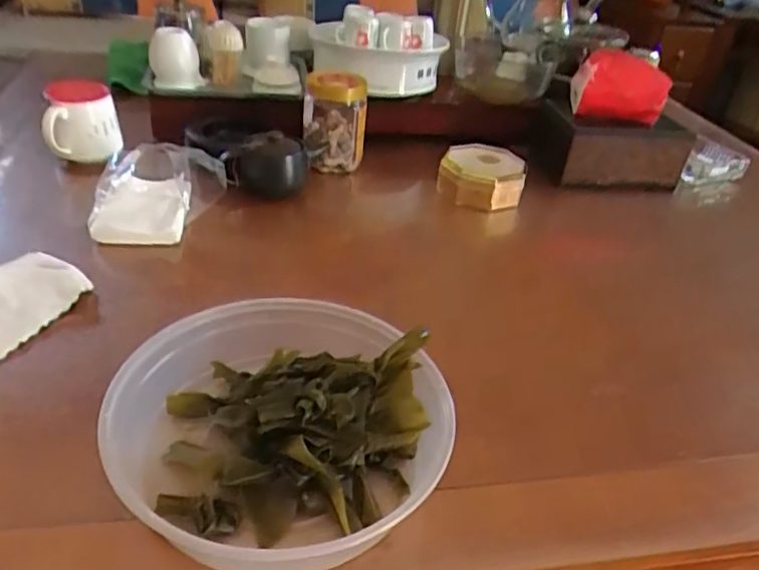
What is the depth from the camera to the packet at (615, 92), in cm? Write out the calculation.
Edges: (570, 86), (671, 86)
Physical span across the line of sight ≈ 15.9 cm
Span in the image = 671 - 570 = 101 px
Focal length ≈ 620 px
Distance = focal length * physical span / span in the image = 620 * 15.9 / 101 = 97.6 cm
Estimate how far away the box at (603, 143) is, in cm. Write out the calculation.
Edges: (530, 138), (686, 160)
Physical span across the line of sight ≈ 25.4 cm
Span in the image = sqrt((686 - 530)^2 + (160 - 138)^2) = 158 px
Distance = focal length * physical span / span in the image = 620 * 25.4 / 158 = 99.7 cm
